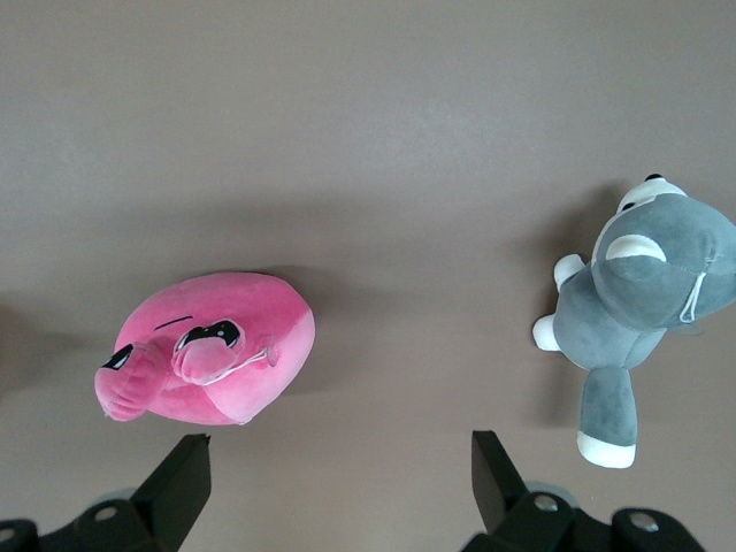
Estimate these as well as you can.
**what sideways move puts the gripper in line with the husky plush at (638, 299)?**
right: 231 mm

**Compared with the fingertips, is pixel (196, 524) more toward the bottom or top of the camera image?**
bottom

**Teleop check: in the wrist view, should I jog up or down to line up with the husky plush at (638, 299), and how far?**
up: 19 mm

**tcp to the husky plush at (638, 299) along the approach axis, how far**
approx. 197 mm

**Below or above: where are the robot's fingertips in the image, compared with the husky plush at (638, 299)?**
below

